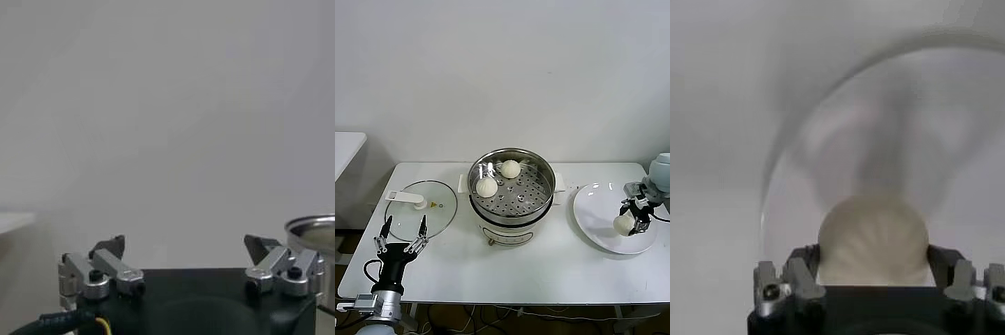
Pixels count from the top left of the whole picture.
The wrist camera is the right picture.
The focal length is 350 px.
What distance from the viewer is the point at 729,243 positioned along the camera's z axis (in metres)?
0.304

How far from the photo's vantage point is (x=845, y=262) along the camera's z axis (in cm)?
22.6

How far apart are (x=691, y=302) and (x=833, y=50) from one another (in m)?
0.250

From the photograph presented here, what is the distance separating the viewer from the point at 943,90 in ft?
0.916

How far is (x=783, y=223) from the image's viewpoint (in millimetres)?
282

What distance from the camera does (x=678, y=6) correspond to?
29.4 cm

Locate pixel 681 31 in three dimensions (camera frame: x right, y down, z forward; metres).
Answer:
(-0.129, -0.113, 0.295)

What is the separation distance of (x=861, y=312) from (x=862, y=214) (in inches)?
3.41

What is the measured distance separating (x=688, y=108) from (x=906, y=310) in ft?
0.795

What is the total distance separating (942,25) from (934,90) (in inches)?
2.46

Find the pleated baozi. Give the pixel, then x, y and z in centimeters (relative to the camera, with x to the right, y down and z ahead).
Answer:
[872,238], at (2.3, 4.6, 22.6)

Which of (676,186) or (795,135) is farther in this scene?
(676,186)

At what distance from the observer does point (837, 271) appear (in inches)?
8.91

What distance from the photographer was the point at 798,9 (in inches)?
11.58

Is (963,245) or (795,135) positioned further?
(963,245)

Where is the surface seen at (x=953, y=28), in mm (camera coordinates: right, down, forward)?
(101, -121, 295)

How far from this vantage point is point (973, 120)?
11.30 inches
